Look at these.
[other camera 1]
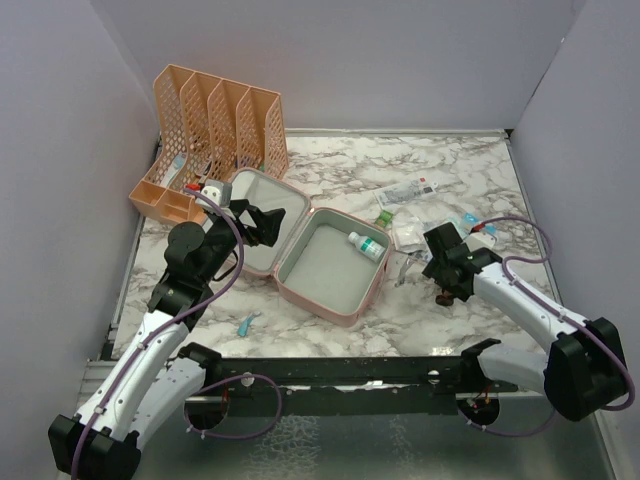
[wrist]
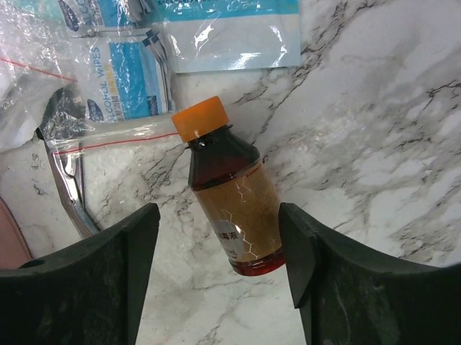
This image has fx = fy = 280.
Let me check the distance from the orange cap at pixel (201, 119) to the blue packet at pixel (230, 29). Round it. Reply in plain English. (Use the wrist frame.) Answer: The segment joining the orange cap at pixel (201, 119) and the blue packet at pixel (230, 29) has a length of 2 inches.
